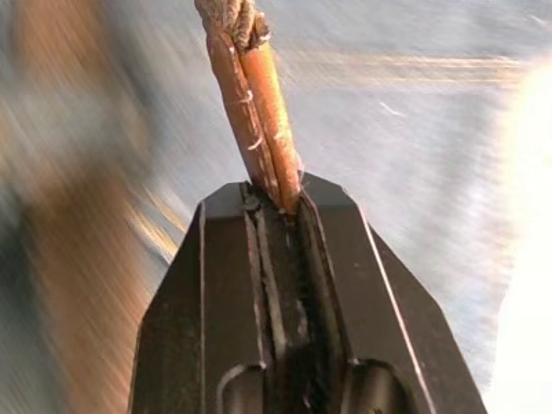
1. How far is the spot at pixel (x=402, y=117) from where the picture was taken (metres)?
0.219
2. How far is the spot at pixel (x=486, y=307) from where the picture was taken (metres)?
0.275
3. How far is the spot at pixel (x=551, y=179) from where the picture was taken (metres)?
0.294
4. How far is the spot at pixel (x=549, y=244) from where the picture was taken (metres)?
0.304
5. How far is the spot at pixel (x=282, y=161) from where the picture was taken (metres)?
0.079
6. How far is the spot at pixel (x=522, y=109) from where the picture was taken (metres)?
0.268
